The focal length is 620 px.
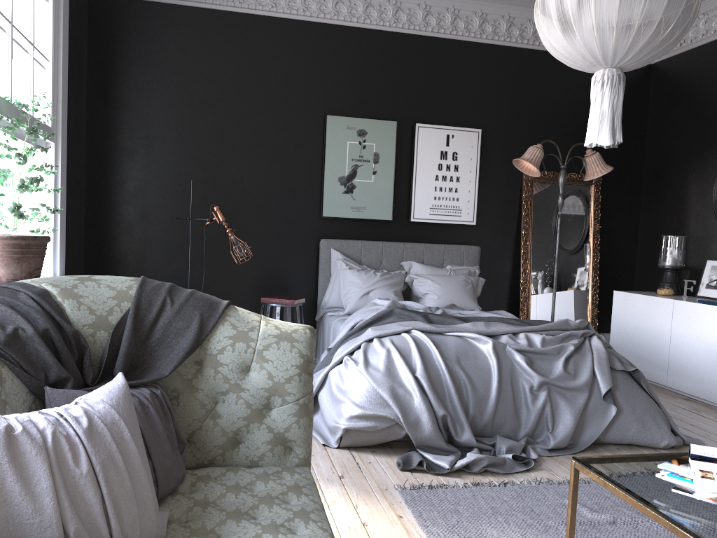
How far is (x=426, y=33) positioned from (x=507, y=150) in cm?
155

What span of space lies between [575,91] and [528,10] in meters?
1.05

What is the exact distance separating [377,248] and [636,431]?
3225 millimetres

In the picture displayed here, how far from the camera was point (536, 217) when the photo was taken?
705 centimetres

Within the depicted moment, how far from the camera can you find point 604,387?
417cm

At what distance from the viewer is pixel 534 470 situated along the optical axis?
3.70 metres

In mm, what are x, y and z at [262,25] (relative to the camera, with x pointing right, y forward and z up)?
(-975, 6289, 2591)

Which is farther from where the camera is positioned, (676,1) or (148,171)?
(148,171)

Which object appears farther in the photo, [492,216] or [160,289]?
[492,216]

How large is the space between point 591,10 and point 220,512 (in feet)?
8.71

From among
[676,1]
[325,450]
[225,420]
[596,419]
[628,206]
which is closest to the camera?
[225,420]

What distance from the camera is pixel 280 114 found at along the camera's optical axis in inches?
252

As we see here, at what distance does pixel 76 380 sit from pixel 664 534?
267cm

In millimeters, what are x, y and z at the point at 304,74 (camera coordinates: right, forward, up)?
(-554, 6420, 2138)

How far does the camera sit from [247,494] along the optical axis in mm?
2081

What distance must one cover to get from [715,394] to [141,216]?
556 cm

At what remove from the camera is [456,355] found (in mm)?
4157

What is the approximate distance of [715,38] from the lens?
6343 millimetres

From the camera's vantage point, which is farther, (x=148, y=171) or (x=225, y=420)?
(x=148, y=171)

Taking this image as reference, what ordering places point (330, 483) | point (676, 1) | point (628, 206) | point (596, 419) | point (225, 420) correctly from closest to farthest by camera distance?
point (225, 420)
point (676, 1)
point (330, 483)
point (596, 419)
point (628, 206)

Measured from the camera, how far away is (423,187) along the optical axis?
6746 millimetres

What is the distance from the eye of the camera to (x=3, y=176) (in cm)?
335

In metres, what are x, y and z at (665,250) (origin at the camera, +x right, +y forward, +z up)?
(3.25, 6.56, 0.33)
